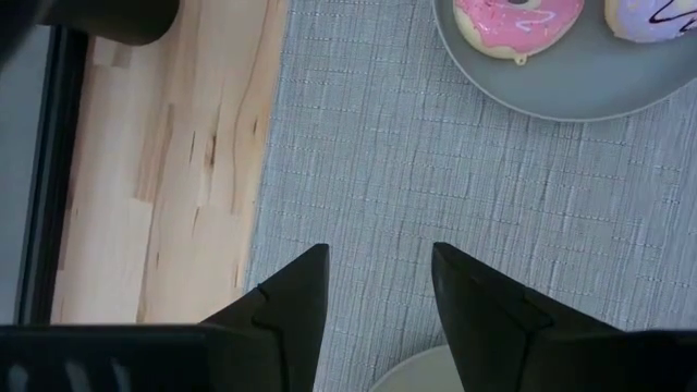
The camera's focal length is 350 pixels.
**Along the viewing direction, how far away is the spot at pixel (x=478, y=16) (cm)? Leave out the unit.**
23.0

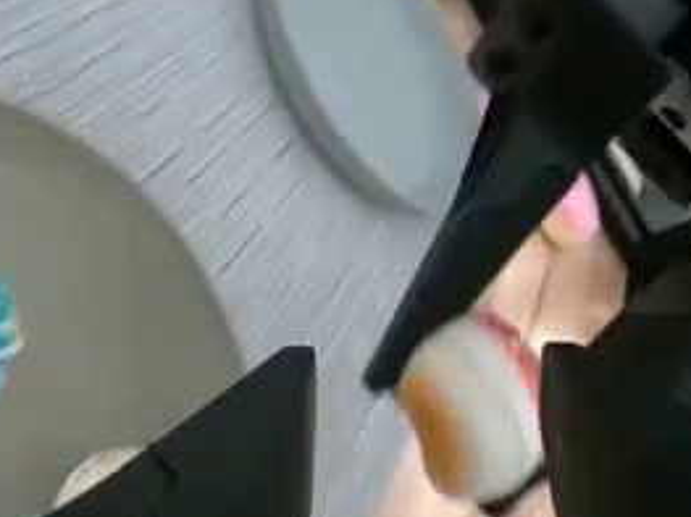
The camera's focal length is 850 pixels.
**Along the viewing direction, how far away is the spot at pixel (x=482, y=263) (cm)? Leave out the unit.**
15.3

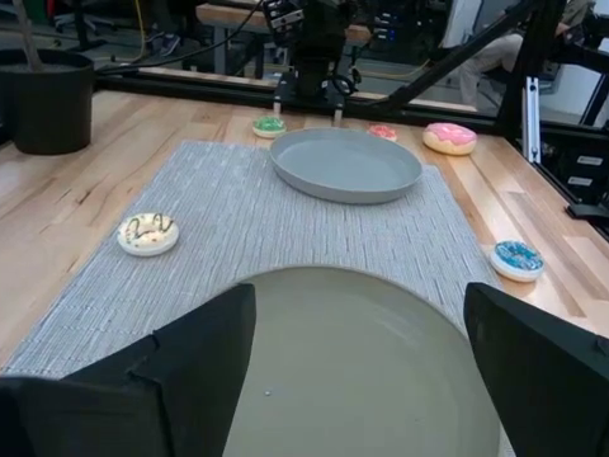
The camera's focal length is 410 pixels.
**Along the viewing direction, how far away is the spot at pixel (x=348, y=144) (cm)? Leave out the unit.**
60.7

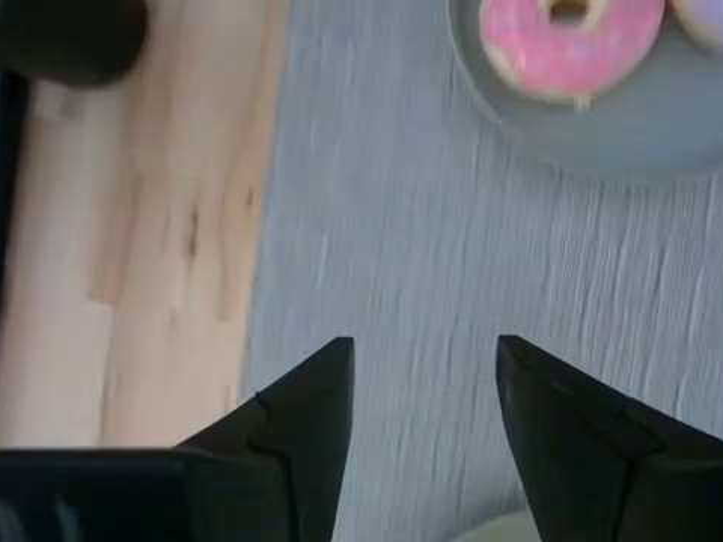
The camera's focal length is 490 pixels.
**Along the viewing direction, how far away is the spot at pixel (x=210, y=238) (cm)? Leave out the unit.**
30.9

